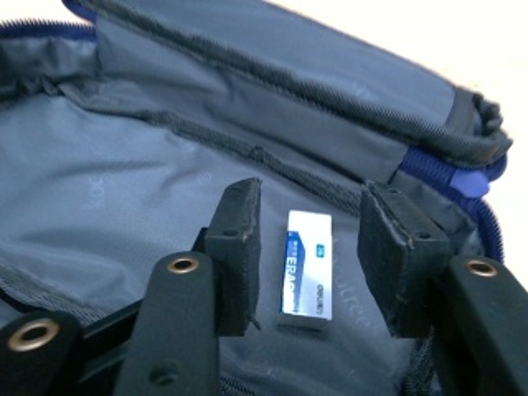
The estimated length of the eraser @ 307,296 is 45 millimeters.
From the viewpoint of this photo, the eraser @ 307,296 is 127 millimeters away.
A gripper closing on the eraser @ 307,296 needs an opening of about 17 millimeters.
